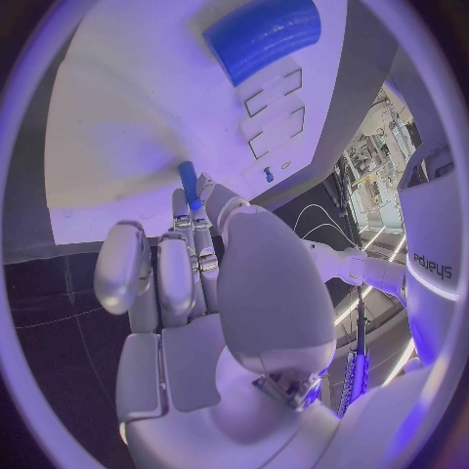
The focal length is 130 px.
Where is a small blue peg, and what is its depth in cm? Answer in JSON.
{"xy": [188, 185], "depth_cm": 12.6}
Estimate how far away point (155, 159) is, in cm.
11.4
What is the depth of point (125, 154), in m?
0.089
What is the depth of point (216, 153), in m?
0.148
